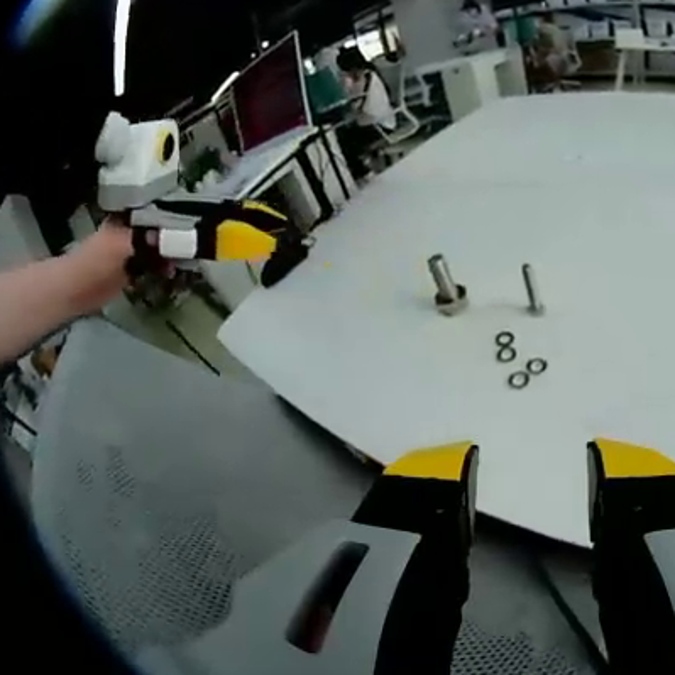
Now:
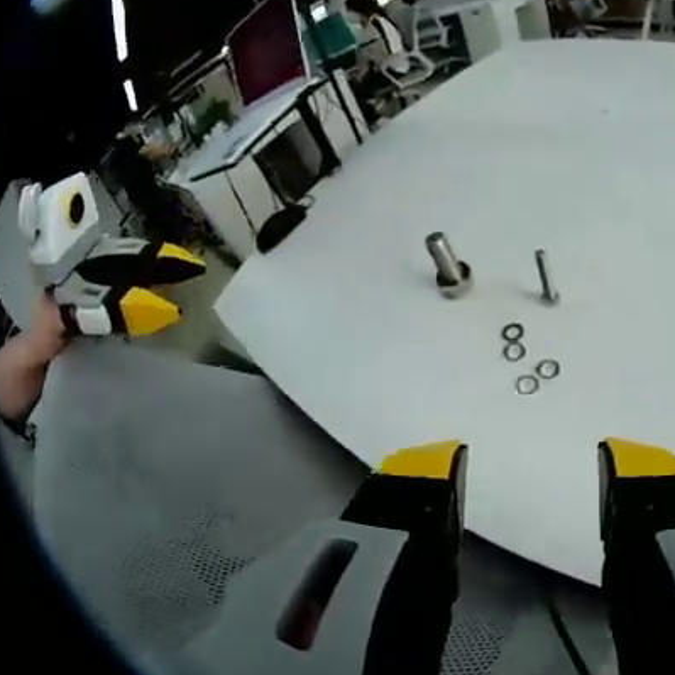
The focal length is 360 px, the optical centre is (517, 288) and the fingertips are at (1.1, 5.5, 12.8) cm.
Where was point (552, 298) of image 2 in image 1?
[538, 309]
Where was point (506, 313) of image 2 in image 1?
[498, 324]
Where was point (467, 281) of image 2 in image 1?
[463, 300]
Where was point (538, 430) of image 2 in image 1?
[531, 417]
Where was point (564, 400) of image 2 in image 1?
[552, 390]
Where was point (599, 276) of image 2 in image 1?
[579, 289]
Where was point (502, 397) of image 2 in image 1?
[496, 393]
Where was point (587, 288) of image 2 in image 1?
[570, 298]
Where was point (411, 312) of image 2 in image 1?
[412, 328]
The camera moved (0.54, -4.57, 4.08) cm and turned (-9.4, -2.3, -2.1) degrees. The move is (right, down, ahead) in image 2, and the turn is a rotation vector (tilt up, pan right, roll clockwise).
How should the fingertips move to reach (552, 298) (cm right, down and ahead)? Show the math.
In image 1: (538, 309)
Lens distortion: small
Corrected for the turn = (538, 309) rotated by (9.4, 2.3, 2.1) degrees = (553, 251)
Parallax in y = 251 - 298 = -47 px
Pixels from centre = 251 - 288 = -37 px
Depth = (focal length × move down - pixels from centre × move ahead) / parallax = (360 × (-4.57) - (-37) × 4.08) / (-47) = (-1645.2 - (-150.96)) / (-47) = -1494.24 / (-47) = 31.8 cm
Right of the camera = (x - centre x) × depth / focal length = (552 - 517) × 31.8 / 360 = 3.1 cm
Down from the camera = (y - centre y) × depth / focal length = (298 - 288) × 31.8 / 360 = 0.9 cm
Offset = (right, down, depth) - fingertips = (3.1, 0.9, 31.8) - (1.1, 5.5, 12.8) = (2.0, -4.6, 19.0) cm
Between the fingers? no
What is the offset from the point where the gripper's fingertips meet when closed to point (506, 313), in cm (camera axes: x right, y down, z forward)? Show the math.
In image 1: (498, 324)
Lens distortion: small
Corrected for the turn = (498, 324) rotated by (9.4, 2.3, 2.1) degrees = (512, 264)
Parallax in y = 264 - 313 = -49 px
Pixels from centre = 264 - 288 = -24 px
Depth = (focal length × move down - pixels from centre × move ahead) / parallax = (360 × (-4.57) - (-24) × 4.08) / (-49) = (-1645.2 - (-97.92)) / (-49) = -1547.28 / (-49) = 31.6 cm
Right of the camera = (x - centre x) × depth / focal length = (506 - 517) × 31.6 / 360 = -1.0 cm
Down from the camera = (y - centre y) × depth / focal length = (313 - 288) × 31.6 / 360 = 2.2 cm
Offset = (right, down, depth) - fingertips = (-1.0, 2.2, 31.6) - (1.1, 5.5, 12.8) = (-2.1, -3.3, 18.8) cm
Between the fingers? no
